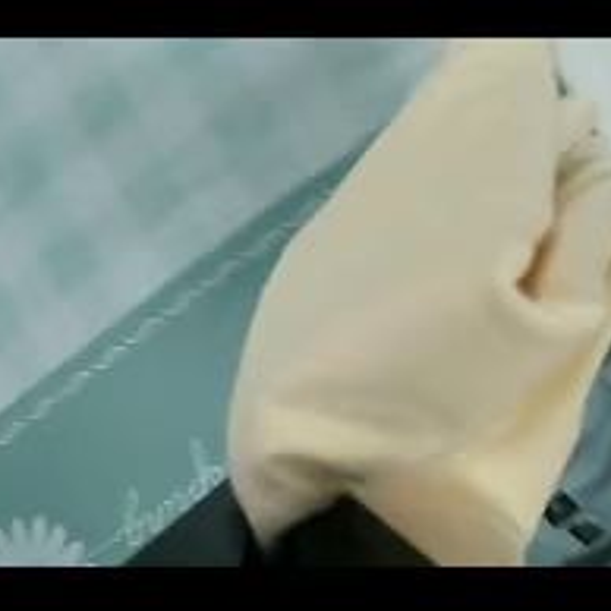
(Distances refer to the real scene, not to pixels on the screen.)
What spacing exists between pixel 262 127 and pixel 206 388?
0.616ft

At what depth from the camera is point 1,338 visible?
554 mm

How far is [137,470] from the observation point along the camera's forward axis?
531 millimetres

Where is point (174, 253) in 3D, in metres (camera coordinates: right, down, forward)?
(-0.094, -0.038, 0.519)

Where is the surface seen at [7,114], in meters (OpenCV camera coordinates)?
(-0.227, -0.145, 0.548)

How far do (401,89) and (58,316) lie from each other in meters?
0.297

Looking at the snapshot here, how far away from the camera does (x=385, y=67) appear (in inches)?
18.96

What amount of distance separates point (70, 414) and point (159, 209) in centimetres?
17.1

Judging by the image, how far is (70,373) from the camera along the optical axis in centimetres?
54.0

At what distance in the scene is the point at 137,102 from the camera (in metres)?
0.524

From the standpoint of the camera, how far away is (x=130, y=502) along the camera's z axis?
533mm

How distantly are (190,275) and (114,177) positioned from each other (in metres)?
0.093

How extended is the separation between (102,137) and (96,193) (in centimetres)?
4.1

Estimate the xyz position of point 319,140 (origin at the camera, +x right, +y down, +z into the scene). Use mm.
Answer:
(9, -111, 492)

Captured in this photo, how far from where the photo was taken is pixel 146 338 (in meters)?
0.525

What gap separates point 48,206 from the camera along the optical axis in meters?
0.542

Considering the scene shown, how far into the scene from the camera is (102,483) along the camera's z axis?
0.537 meters

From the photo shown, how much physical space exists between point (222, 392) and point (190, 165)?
163 millimetres
